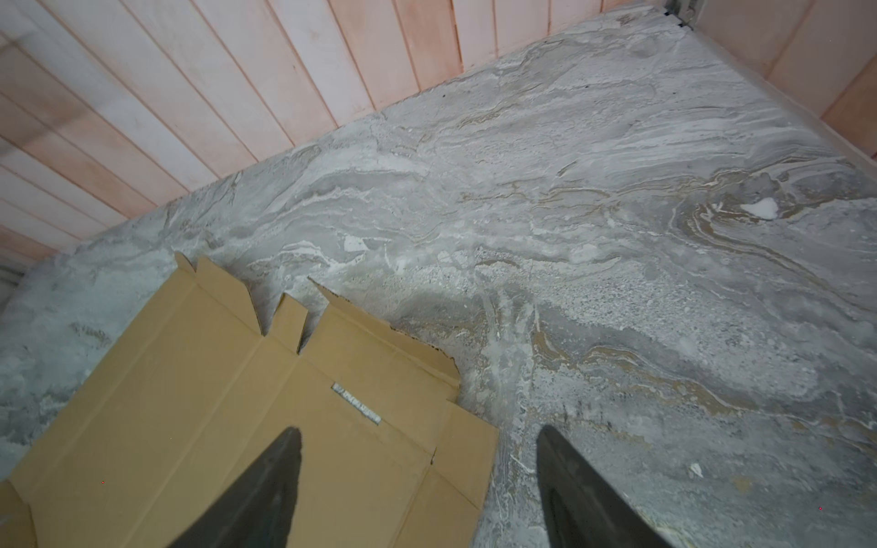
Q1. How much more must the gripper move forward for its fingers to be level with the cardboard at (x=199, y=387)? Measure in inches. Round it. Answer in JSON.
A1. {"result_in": 7}

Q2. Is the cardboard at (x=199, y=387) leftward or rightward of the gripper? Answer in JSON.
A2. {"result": "left"}

